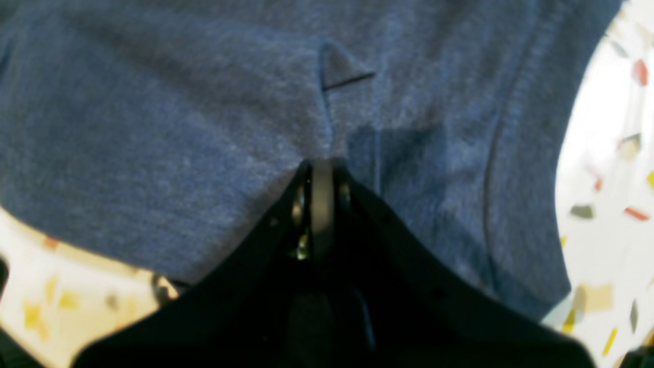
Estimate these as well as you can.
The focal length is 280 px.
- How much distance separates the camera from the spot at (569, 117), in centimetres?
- around 10.5 centimetres
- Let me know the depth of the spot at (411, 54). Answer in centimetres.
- around 11.0 centimetres
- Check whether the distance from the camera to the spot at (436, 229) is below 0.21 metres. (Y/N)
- Y
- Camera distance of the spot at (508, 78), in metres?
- around 0.107 metres
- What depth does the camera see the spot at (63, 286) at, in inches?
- around 4.5 inches
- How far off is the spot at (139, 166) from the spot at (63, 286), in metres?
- around 0.060 metres
